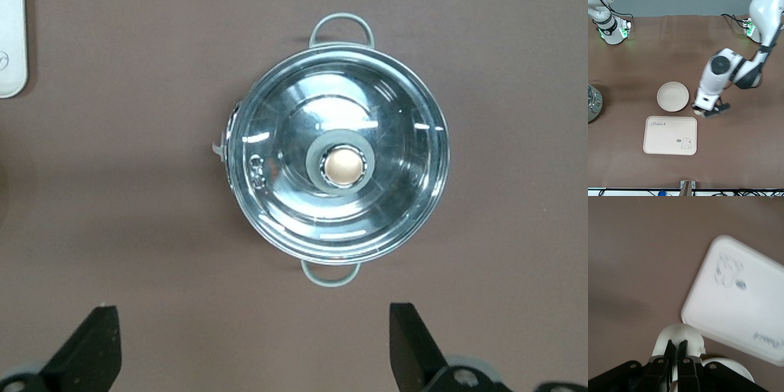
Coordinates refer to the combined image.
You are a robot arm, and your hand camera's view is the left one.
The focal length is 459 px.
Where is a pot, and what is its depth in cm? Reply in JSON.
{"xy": [337, 160], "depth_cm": 44.5}
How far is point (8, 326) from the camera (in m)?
0.659
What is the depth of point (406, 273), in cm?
64.9
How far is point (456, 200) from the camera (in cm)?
63.6
